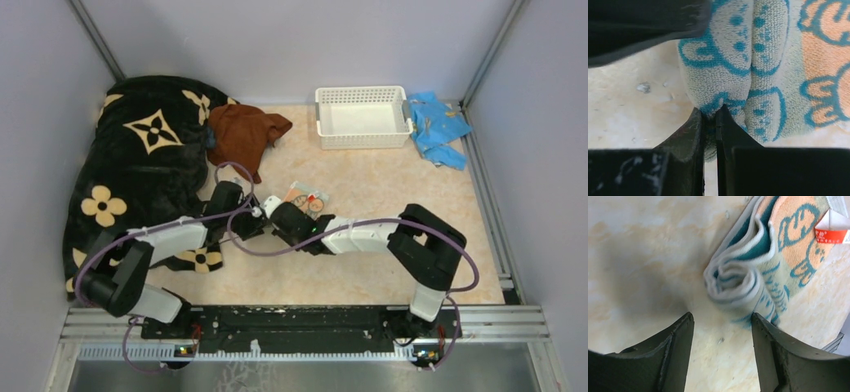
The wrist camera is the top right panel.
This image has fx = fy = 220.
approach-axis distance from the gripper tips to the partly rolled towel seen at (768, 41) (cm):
2.2
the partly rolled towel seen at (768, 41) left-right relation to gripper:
right
